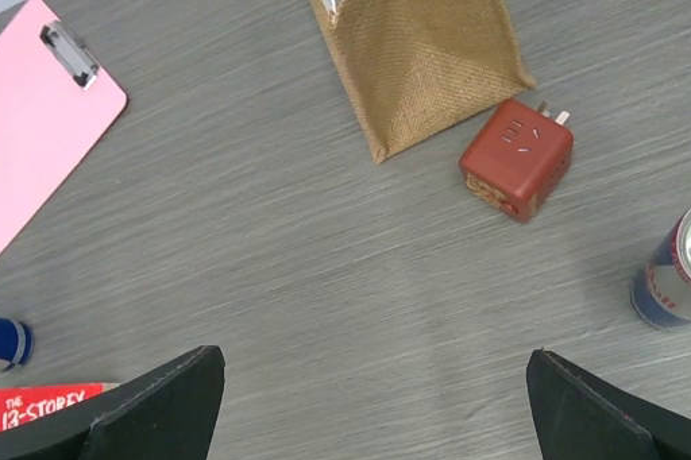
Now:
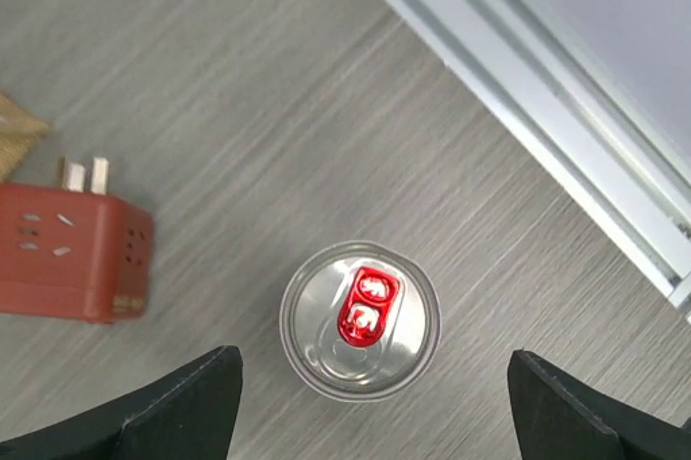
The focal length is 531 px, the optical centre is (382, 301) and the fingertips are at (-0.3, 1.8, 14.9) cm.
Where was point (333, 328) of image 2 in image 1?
out of view
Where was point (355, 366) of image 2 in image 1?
out of view
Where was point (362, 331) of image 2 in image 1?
out of view
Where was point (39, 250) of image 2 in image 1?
[511, 144]
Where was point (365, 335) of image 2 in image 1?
out of view
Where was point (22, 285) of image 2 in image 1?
[490, 159]
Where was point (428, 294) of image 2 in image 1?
out of view
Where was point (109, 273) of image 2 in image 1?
[542, 177]
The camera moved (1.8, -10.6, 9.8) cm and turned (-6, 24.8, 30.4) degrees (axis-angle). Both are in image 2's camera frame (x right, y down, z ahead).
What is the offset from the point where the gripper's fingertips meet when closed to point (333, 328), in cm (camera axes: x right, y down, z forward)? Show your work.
Match in image 1: out of view, so can't triangulate
Depth ≈ 16.5 cm
Right of the camera = (x - centre x) * depth / focal length = (333 - 382) * 16.5 / 531 = -1.5 cm
Down from the camera = (y - centre y) * depth / focal length = (328 - 301) * 16.5 / 531 = 0.8 cm
From the fingertips = (right, down, depth) - fingertips = (-1.5, 0.8, 16.5) - (-0.3, 1.8, 14.9) = (-1.2, -1.0, 1.6) cm
Between the fingers? no
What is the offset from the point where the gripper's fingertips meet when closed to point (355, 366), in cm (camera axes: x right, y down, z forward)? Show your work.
Match in image 1: out of view, so can't triangulate
Depth ≈ 16.6 cm
Right of the camera = (x - centre x) * depth / focal length = (355 - 382) * 16.6 / 531 = -0.8 cm
Down from the camera = (y - centre y) * depth / focal length = (366 - 301) * 16.6 / 531 = 2.0 cm
From the fingertips = (right, down, depth) - fingertips = (-0.8, 2.0, 16.6) - (-0.3, 1.8, 14.9) = (-0.5, 0.2, 1.7) cm
Between the fingers? maybe
